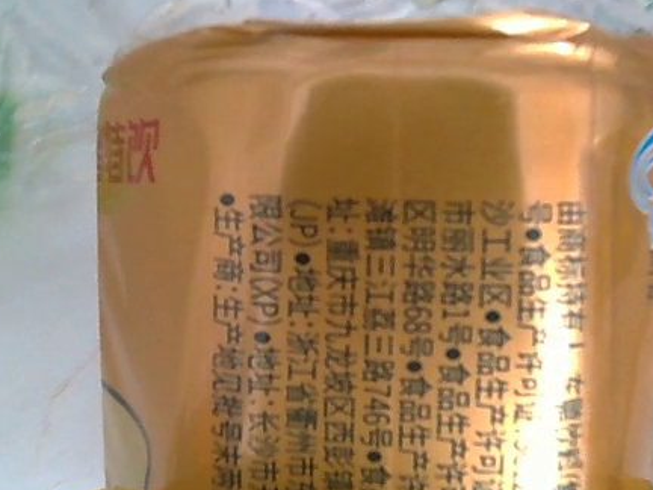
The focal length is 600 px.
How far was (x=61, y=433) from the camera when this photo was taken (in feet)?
0.66

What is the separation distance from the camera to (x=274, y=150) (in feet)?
0.18

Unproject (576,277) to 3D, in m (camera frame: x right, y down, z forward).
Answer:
(0.023, 0.003, 0.054)

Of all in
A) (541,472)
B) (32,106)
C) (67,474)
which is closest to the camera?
(541,472)

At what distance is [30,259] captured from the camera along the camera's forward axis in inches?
8.32

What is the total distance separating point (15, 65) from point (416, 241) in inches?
8.55

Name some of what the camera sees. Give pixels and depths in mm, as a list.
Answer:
- upright orange-labelled bottle (386, 330): 54 mm

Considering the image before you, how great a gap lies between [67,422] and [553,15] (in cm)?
19.9

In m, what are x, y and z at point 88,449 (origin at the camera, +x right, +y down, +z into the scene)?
(-0.080, 0.069, 0.200)

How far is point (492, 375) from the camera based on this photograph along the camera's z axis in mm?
53

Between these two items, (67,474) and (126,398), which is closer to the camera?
(126,398)

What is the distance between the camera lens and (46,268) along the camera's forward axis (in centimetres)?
21.1

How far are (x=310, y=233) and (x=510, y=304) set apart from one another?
2.0 cm

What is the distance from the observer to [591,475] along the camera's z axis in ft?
0.17

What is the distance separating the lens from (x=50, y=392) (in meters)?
0.20

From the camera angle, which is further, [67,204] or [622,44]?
[67,204]

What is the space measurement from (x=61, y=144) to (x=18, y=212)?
0.03 meters

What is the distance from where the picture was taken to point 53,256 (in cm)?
21.2
